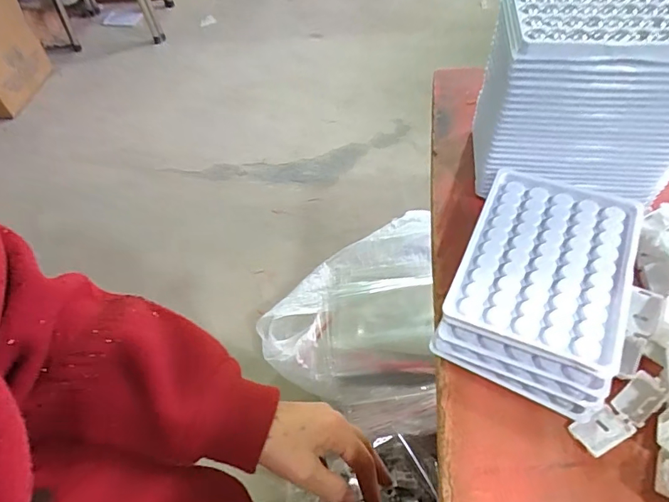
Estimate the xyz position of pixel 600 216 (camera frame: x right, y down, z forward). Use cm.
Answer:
(17.5, -2.2, 30.3)

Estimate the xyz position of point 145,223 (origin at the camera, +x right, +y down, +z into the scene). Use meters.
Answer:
(-0.470, -0.069, 1.144)

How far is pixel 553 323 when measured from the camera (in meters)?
0.261

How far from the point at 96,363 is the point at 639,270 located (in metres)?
0.379

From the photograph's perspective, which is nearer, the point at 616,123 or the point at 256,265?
the point at 616,123

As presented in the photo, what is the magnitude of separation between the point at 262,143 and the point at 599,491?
3.719ft

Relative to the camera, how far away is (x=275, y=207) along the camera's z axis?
1064 millimetres

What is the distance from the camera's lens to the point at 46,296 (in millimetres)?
321

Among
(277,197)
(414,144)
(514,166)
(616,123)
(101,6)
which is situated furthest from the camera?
(101,6)

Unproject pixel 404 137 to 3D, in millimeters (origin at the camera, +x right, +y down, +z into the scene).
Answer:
(185, -301, 1217)

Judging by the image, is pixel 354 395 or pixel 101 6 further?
pixel 101 6

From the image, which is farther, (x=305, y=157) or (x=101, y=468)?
(x=305, y=157)

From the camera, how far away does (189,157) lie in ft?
3.767

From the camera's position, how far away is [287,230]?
41.34 inches

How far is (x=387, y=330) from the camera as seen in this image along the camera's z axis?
2.255ft

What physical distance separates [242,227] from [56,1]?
100.4cm

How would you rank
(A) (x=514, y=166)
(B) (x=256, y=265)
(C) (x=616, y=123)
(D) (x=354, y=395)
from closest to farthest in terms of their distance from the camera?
(C) (x=616, y=123), (A) (x=514, y=166), (D) (x=354, y=395), (B) (x=256, y=265)

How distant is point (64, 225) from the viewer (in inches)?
46.67

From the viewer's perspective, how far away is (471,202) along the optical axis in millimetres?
363

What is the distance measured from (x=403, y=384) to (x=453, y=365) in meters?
0.414

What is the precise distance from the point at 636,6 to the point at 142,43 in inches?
60.59

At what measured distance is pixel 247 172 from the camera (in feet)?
3.736
